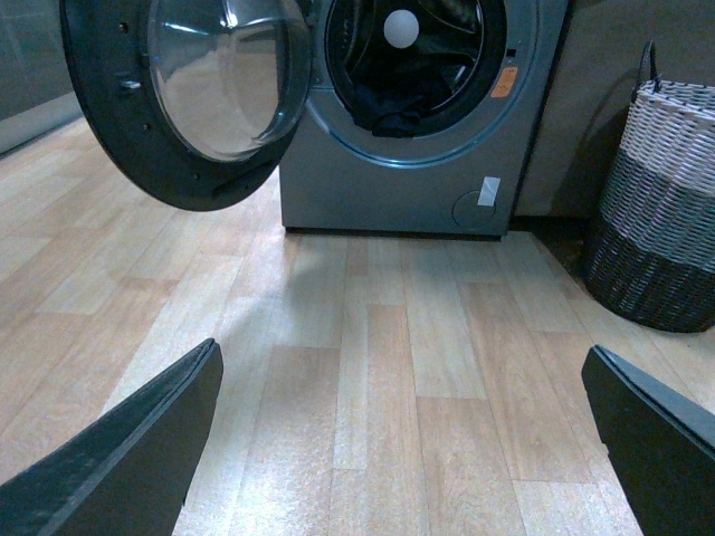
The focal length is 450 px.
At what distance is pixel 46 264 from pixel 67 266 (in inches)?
2.07

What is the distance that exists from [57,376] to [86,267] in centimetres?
34.6

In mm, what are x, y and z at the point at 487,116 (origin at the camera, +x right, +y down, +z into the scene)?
(298, -360, 1014)

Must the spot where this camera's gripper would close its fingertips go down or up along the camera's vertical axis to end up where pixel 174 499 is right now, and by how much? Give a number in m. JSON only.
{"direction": "down", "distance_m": 0.024}

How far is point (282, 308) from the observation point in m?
0.952

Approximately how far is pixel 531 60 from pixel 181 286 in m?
0.903

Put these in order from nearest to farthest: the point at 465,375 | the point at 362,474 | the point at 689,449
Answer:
1. the point at 689,449
2. the point at 362,474
3. the point at 465,375

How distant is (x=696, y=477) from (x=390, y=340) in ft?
2.715

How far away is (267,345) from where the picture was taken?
860 mm

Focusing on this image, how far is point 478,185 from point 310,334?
1.872ft

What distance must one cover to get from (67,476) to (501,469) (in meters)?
0.700

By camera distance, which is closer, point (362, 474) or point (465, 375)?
point (362, 474)

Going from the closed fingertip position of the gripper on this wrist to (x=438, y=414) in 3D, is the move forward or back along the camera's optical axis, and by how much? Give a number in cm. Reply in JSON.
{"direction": "forward", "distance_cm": 64.2}

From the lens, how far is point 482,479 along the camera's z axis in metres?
0.643

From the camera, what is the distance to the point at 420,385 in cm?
79.8

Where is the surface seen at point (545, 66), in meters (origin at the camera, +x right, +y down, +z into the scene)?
(0.407, -0.449, 0.954)

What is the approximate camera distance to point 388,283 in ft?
3.443

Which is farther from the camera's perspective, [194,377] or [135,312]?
[135,312]

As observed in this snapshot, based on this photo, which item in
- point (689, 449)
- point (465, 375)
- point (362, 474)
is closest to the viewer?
point (689, 449)

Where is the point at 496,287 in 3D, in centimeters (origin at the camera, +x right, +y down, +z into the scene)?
(33.2, 3.1, 105.9)

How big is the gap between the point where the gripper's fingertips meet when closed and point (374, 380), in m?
0.724

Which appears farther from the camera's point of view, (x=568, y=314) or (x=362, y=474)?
(x=568, y=314)

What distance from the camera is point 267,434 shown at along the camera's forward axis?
69.4 cm

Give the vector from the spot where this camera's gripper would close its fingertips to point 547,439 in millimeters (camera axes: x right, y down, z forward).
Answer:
(297, 247, 611)

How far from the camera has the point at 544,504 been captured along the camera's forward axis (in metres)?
0.615

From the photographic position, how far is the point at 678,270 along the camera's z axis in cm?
89.6

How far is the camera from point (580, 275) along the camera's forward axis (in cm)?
112.7
